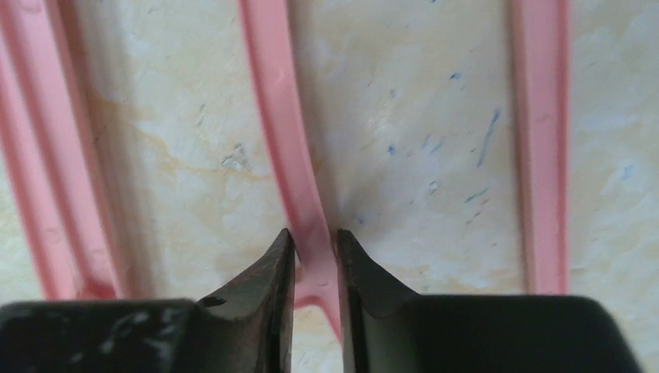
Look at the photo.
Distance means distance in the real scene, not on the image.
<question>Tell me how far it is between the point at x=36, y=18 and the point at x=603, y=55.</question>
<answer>19.8 cm.</answer>
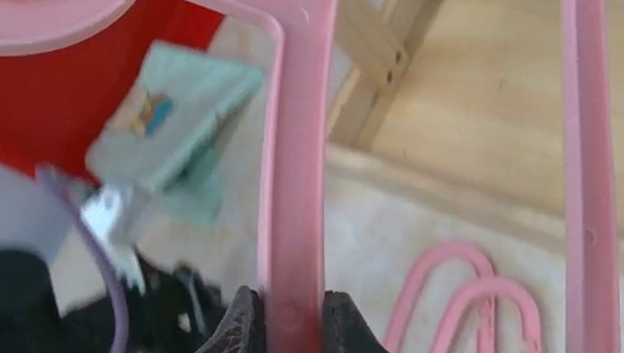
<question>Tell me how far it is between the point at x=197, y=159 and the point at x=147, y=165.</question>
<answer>5.6 cm.</answer>
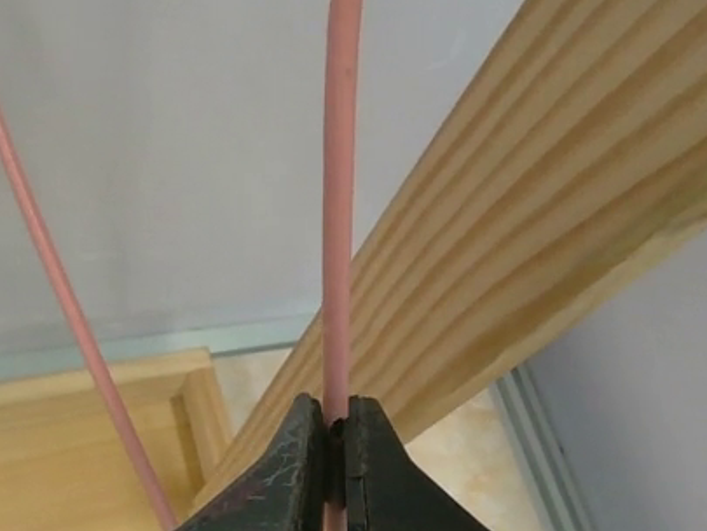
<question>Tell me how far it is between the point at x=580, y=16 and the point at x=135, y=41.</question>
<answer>28.1 cm.</answer>
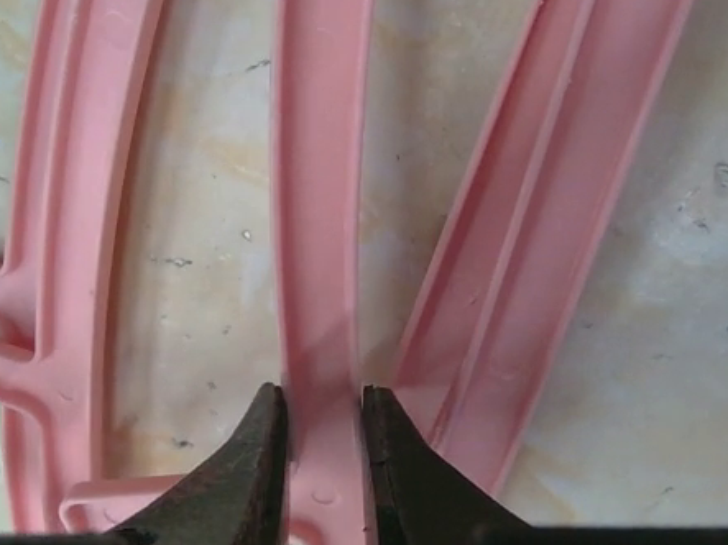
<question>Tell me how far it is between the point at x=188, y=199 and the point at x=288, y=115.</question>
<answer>3.7 cm.</answer>
